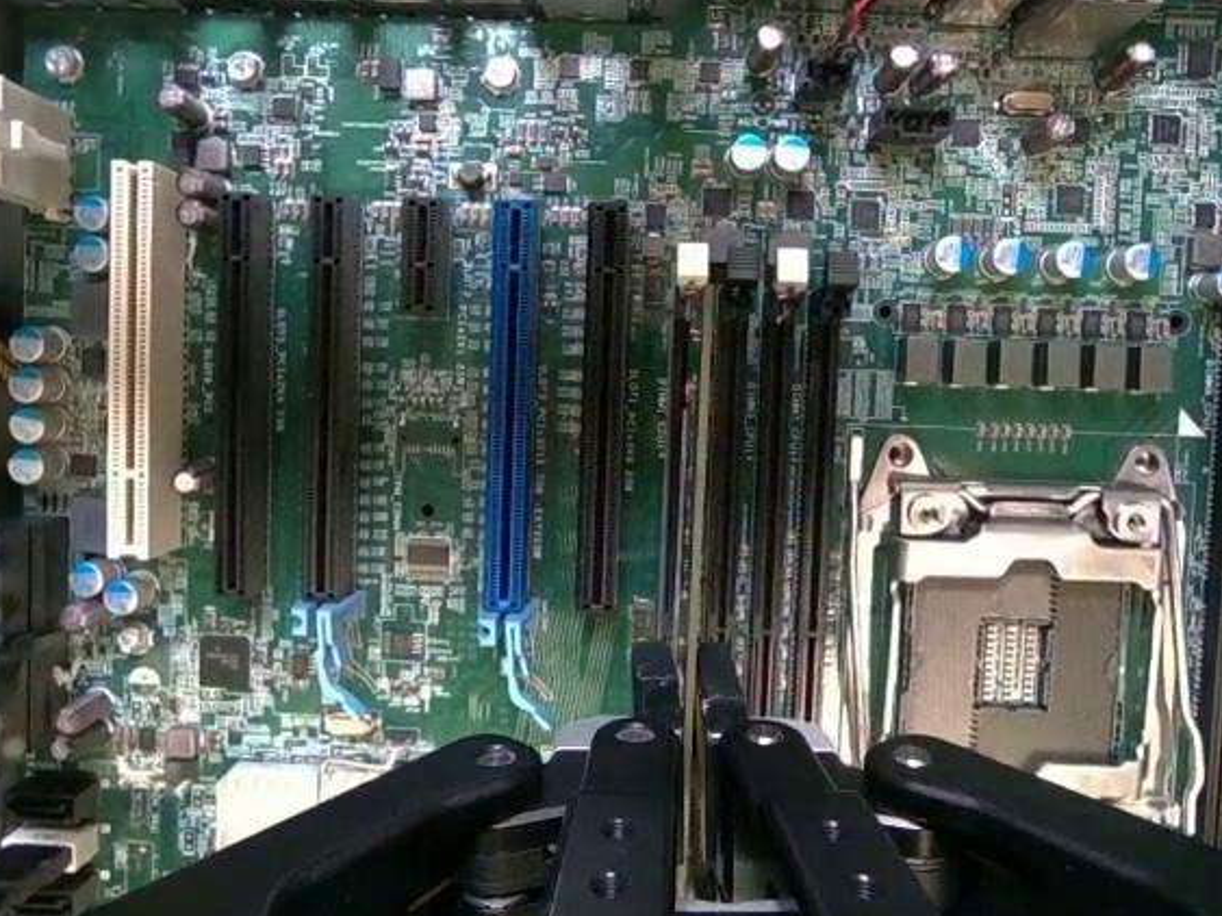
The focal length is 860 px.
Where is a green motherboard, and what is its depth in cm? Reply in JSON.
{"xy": [419, 331], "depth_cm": 19.6}
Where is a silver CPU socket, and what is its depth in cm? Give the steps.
Position in the image: (1014, 634)
Endpoints: (846, 595), (1186, 640)
Size in the image = √((1186 − 846)² + (640 − 595)²) = 343 px
Actual size ≈ 7.7 cm
Distance = focal length × actual size / size in the image = 860 × 7.7 / 343 = 19.3 cm
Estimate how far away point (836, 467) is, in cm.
19.3
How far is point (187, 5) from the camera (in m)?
0.191
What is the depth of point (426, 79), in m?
0.191
